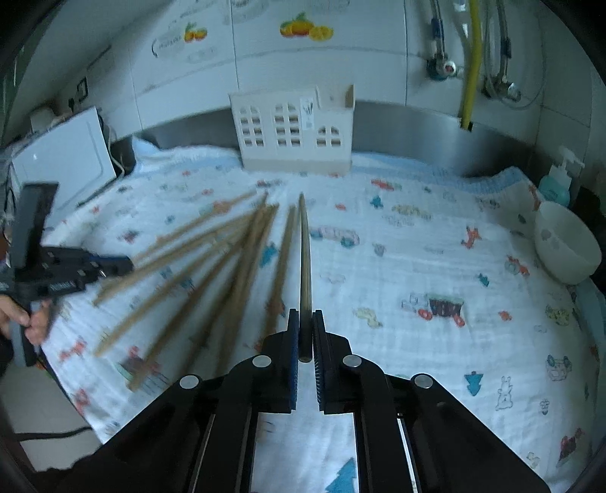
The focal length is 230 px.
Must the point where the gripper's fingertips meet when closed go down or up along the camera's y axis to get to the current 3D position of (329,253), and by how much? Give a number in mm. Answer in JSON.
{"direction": "up", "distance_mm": 40}

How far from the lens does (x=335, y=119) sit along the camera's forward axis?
11.47 inches

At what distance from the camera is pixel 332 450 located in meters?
0.097

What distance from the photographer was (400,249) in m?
0.216

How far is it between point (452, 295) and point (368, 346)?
0.091 metres

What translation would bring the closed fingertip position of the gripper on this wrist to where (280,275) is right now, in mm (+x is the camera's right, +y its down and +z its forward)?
(-20, -21, 69)

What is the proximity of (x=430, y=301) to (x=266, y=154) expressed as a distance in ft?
1.057

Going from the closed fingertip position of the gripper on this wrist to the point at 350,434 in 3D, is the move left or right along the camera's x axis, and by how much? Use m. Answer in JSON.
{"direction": "right", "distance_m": 0.027}

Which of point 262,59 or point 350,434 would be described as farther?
point 262,59

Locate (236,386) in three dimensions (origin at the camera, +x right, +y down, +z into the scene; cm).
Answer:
(-2.1, 4.1, 6.4)

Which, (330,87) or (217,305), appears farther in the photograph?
(330,87)

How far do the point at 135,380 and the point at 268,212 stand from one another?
8.81 inches

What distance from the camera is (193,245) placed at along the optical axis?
0.238 metres

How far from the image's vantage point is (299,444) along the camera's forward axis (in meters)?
0.102

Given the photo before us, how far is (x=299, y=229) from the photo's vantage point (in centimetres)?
24.6

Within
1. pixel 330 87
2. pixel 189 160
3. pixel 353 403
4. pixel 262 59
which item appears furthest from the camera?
pixel 189 160

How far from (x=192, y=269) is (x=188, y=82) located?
464 mm

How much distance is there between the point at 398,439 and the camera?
42 mm

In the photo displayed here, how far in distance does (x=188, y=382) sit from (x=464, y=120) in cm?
50.8

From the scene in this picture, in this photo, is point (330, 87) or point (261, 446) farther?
point (330, 87)

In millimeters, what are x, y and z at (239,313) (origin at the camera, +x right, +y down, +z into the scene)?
(-48, 42, 172)

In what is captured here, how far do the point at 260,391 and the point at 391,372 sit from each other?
0.329 ft

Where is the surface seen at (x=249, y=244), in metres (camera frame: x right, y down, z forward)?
(-0.053, -0.013, 0.229)

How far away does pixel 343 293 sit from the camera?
0.183 m

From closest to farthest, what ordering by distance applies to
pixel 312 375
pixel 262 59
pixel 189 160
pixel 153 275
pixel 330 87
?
1. pixel 312 375
2. pixel 153 275
3. pixel 330 87
4. pixel 262 59
5. pixel 189 160

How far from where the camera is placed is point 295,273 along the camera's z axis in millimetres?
201

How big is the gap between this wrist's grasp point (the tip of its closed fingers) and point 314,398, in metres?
0.050
